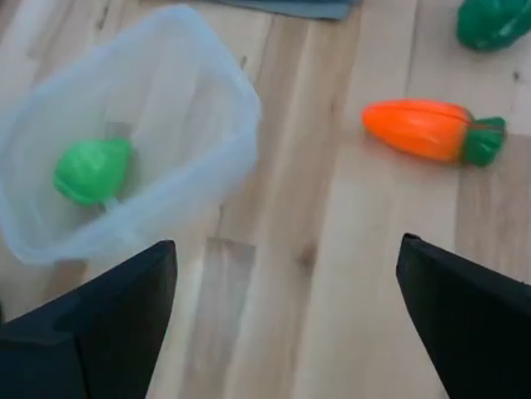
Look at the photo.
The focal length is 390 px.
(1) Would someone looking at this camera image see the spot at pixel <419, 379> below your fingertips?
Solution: Yes.
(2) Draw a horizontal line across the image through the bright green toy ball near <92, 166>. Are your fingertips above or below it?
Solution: Below.
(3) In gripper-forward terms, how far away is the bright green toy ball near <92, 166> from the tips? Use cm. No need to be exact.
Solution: 17 cm.
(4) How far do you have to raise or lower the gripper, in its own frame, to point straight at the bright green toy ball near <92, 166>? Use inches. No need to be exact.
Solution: 1 in down.
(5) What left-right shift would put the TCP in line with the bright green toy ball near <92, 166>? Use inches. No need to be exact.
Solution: 5 in to the left.
